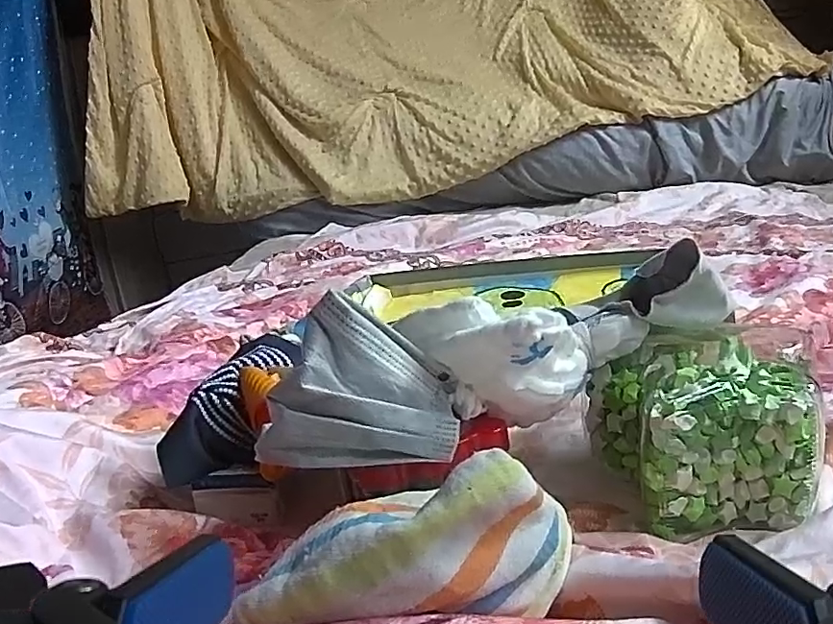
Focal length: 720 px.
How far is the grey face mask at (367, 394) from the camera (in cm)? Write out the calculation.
True span ≈ 7.7 cm
Opposite edges: (281, 372), (460, 418)
Span in the image = √((460 - 281)² + (418 - 372)²) = 185 px
Distance from the camera = focal length · true span / span in the image = 720 · 7.7 / 185 = 30.0 cm
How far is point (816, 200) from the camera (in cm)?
96.2
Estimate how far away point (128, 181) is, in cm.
140.6
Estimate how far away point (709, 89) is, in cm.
119.8
